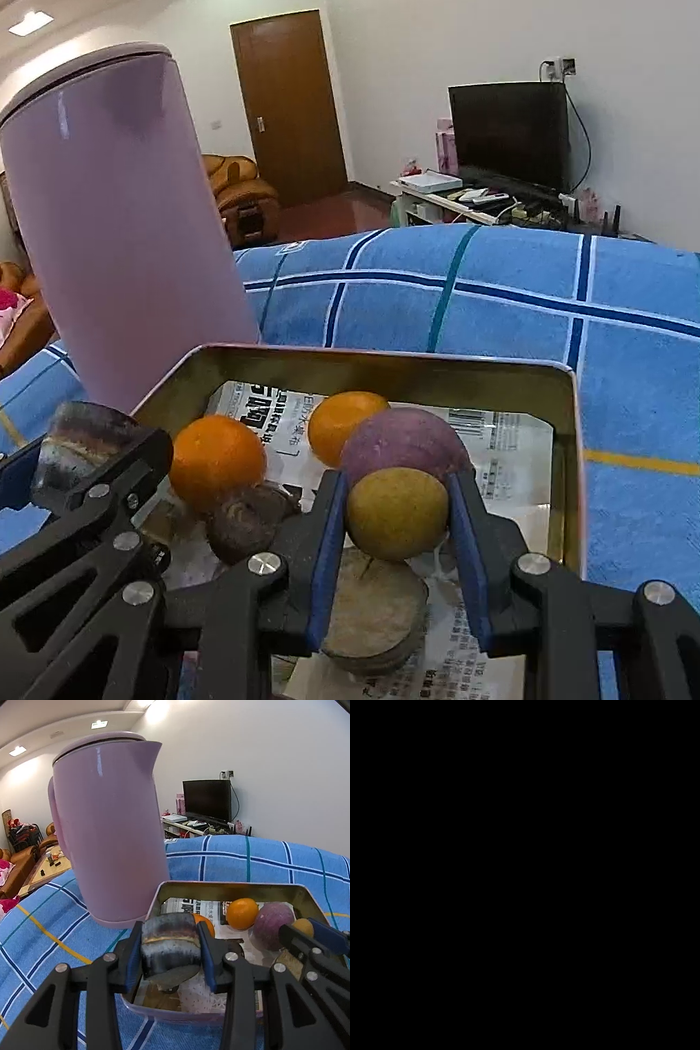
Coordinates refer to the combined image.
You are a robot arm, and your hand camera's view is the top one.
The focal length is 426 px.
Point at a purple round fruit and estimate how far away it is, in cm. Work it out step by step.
Location: (403, 444)
Endpoints: (343, 447), (462, 443)
Apparent size = √((462 − 343)² + (447 − 443)²) = 119 px
True size ≈ 4.2 cm
Distance = focal length × true size / apparent size = 426 × 4.2 / 119 = 15.0 cm
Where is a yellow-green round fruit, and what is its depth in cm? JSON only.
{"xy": [398, 513], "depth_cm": 10.6}
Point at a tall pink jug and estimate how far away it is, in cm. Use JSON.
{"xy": [120, 231], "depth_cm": 17.6}
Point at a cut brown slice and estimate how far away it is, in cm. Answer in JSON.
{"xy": [376, 609], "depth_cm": 10.9}
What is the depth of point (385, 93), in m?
2.698
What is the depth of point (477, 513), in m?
0.096
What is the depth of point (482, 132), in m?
1.698
